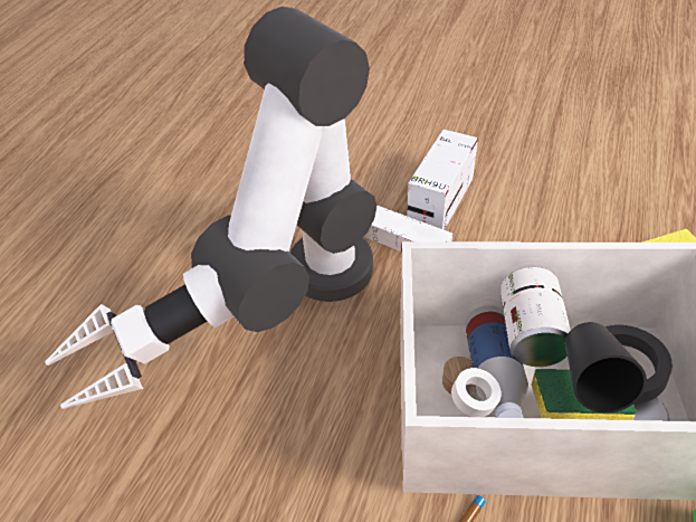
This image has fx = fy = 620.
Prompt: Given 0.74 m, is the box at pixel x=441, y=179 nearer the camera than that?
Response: No.

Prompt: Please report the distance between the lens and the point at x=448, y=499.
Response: Approx. 0.75 m.

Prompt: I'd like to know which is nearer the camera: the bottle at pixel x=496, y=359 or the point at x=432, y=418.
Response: The point at x=432, y=418.

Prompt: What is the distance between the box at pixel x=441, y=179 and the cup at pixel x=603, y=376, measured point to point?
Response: Approx. 0.42 m.

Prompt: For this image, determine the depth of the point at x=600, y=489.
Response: Approx. 0.73 m.

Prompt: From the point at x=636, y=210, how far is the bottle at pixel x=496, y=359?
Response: Approx. 0.48 m.

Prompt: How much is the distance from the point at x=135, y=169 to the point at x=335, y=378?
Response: Approx. 0.62 m.

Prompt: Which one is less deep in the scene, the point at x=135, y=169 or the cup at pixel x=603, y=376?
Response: The cup at pixel x=603, y=376.

